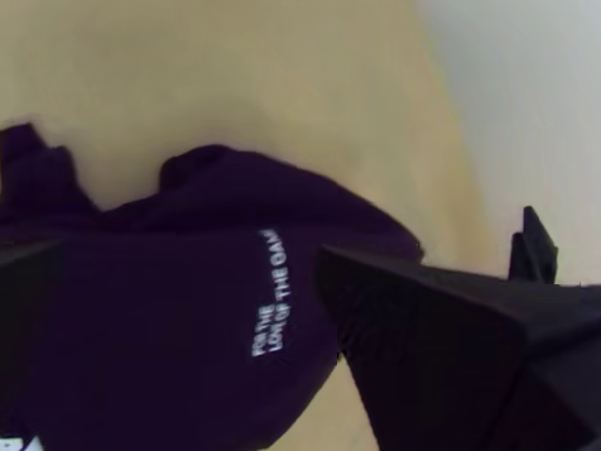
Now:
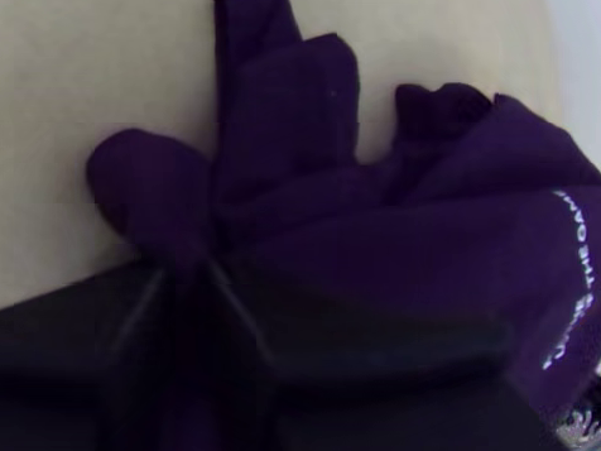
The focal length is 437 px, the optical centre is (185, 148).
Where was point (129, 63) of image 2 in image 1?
out of view
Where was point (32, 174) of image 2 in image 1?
out of view
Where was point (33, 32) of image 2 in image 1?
out of view
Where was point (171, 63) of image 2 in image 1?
out of view
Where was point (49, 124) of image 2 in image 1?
out of view
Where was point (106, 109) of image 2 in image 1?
out of view
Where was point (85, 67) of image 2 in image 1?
out of view
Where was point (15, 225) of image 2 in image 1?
out of view
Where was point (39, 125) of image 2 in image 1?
out of view
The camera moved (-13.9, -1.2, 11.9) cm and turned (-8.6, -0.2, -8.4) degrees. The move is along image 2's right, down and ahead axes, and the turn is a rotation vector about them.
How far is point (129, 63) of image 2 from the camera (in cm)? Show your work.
Same point in image 1: out of view, so can't triangulate
Depth by eye ≈ 14.8 cm
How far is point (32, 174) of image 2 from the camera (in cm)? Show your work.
Same point in image 1: out of view, so can't triangulate
Depth by eye ≈ 13.1 cm
